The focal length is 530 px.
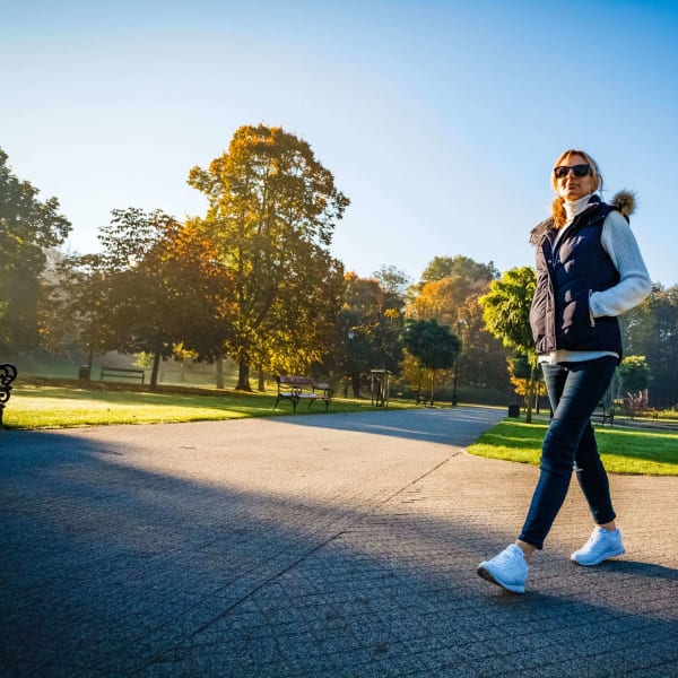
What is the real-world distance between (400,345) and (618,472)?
42217 mm

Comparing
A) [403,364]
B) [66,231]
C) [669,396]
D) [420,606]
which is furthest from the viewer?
[669,396]

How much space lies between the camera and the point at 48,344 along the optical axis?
83.8ft

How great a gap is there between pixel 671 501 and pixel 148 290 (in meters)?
22.5

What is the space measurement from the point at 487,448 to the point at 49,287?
2974 centimetres

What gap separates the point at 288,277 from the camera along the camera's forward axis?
92.1 feet

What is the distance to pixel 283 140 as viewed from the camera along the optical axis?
92.8ft

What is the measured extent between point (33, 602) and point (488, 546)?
2.22 m

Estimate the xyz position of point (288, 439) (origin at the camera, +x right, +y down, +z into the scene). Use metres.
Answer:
(-0.79, 1.57, 8.31)

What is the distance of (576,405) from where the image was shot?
2492mm

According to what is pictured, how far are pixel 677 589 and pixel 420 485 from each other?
2.63 metres

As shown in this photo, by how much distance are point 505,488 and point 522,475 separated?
1070mm

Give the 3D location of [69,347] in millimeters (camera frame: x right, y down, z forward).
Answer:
(-28445, 894, 55781)

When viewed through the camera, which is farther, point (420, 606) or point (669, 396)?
point (669, 396)

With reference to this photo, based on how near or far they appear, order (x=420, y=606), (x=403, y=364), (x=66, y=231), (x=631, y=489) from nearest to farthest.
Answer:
(x=420, y=606) → (x=631, y=489) → (x=66, y=231) → (x=403, y=364)

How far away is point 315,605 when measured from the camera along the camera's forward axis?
6.61 ft

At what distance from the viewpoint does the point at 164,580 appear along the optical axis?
7.10ft

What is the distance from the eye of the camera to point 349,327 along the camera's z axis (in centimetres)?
4678

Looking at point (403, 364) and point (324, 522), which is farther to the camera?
point (403, 364)

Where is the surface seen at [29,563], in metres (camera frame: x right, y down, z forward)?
(-1.31, 0.95, 2.23)

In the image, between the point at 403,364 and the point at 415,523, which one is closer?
the point at 415,523

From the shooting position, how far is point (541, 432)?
1400 cm

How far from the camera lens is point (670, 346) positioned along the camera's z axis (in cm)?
7738
